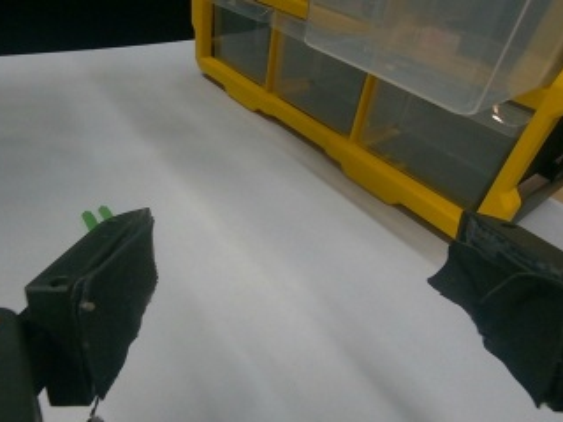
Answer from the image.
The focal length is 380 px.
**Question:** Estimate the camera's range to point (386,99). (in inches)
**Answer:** 12 inches

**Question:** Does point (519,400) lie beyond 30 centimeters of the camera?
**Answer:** no

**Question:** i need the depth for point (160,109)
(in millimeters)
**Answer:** 396 millimeters

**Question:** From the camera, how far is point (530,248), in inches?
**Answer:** 3 inches

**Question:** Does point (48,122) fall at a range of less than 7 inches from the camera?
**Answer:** no

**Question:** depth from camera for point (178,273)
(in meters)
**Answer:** 0.23 meters

